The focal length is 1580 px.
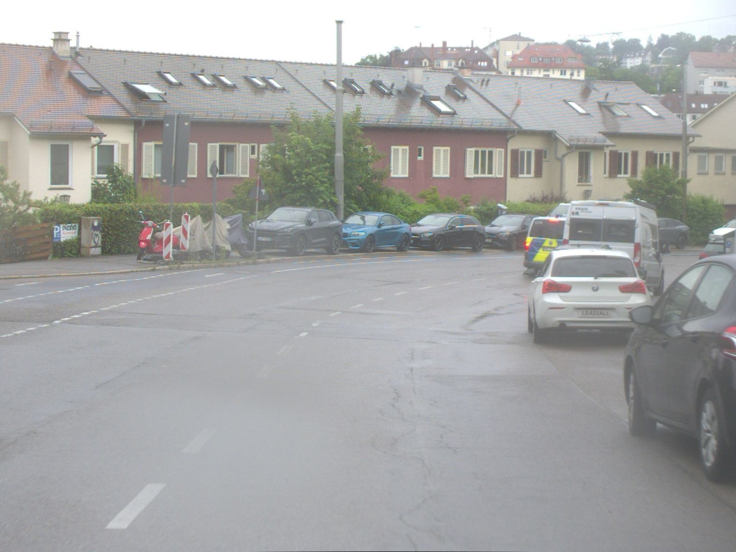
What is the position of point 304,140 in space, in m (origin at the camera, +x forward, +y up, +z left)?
(63.35, 5.42, 2.57)

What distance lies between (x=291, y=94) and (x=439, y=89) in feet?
34.4

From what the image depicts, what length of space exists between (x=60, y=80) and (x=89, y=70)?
1.94 metres

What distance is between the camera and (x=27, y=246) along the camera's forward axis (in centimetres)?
4593

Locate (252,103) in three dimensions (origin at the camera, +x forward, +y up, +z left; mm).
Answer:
(68820, 7482, 5056)

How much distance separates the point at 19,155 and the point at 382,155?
1390 centimetres

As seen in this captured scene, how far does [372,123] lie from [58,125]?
12069 millimetres

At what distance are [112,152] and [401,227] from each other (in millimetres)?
13496

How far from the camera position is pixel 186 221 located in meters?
43.8

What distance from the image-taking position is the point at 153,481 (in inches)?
384

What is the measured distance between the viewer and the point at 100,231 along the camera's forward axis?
4569cm

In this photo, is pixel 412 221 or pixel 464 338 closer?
pixel 464 338

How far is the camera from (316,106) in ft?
234

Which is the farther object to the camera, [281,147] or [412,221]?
[281,147]

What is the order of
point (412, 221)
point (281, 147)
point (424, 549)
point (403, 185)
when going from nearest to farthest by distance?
1. point (424, 549)
2. point (412, 221)
3. point (403, 185)
4. point (281, 147)

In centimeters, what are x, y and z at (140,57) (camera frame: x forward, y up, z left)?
(6862, 946, 987)

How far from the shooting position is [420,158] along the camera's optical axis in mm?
75264

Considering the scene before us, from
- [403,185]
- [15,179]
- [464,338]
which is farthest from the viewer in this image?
[403,185]

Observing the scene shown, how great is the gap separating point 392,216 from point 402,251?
1.39 m

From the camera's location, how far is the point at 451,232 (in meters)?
60.8

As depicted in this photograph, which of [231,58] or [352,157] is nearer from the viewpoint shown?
[352,157]

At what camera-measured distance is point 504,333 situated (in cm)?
2556

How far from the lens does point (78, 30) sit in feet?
221
